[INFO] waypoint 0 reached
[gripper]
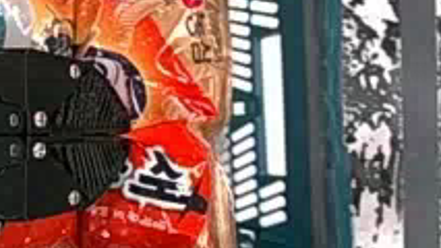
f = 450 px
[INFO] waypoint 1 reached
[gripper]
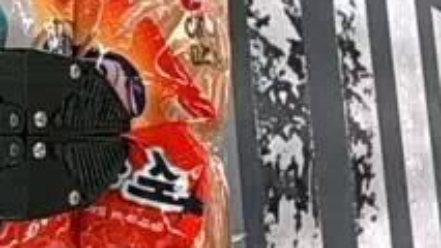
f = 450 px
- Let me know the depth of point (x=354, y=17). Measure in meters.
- 2.55 meters.
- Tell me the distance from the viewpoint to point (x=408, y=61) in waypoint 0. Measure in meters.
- 1.93 meters.
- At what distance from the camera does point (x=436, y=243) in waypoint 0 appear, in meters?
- 2.00 meters.
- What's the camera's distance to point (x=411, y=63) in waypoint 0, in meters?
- 1.94 meters.
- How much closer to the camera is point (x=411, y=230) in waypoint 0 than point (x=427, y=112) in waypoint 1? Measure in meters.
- 1.35 meters.
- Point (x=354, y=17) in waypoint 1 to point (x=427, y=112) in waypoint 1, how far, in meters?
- 1.16 meters.
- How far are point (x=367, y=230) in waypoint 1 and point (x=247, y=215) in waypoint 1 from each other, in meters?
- 0.98 meters.
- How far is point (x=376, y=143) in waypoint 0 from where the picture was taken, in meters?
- 1.76 meters.
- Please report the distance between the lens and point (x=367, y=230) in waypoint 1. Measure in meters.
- 2.34 meters.
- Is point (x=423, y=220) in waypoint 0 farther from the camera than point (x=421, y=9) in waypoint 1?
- No.
